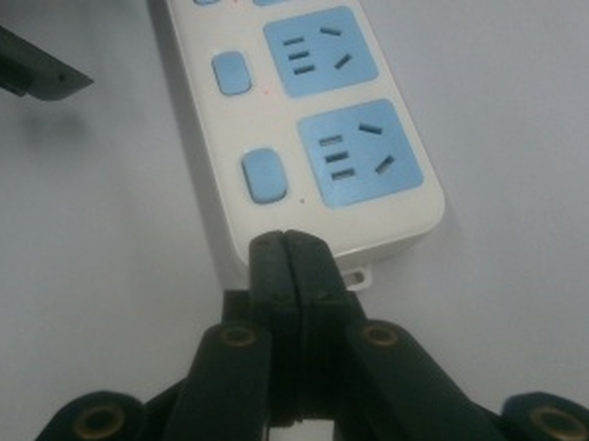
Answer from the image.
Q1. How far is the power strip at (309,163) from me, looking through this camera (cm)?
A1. 14.4 centimetres

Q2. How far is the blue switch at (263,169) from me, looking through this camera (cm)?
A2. 14.2 centimetres

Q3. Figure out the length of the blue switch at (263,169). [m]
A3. 0.018 metres

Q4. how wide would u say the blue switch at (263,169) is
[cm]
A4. 1.2 centimetres

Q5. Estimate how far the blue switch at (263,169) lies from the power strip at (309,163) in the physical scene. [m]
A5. 0.015 metres

